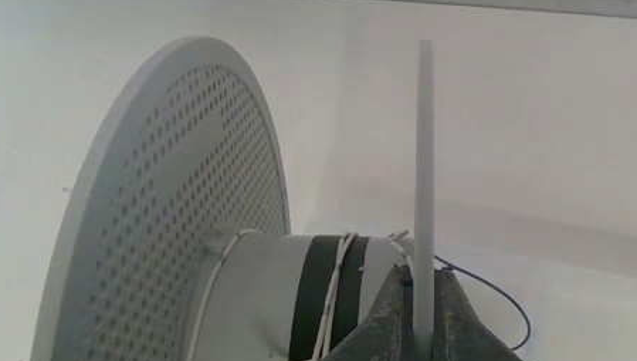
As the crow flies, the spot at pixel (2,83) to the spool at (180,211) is 38.7 centimetres.
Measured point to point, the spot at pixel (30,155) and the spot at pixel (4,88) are 6.0 centimetres apart.
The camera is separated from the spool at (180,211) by 16.2 centimetres.
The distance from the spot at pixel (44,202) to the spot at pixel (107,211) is 34.7 centimetres.
